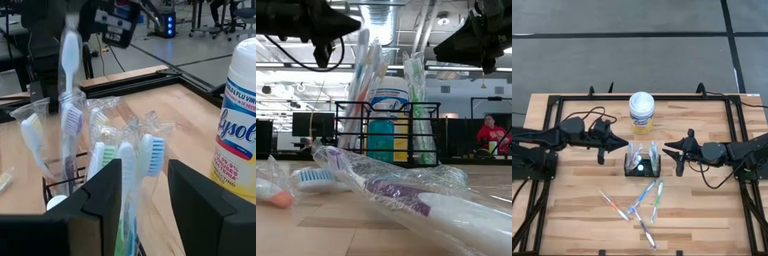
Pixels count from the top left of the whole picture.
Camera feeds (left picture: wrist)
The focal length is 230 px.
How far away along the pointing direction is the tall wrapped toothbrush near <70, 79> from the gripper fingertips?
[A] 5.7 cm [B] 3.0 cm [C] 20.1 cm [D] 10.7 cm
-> D
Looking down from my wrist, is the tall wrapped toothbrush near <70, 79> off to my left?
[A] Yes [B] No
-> A
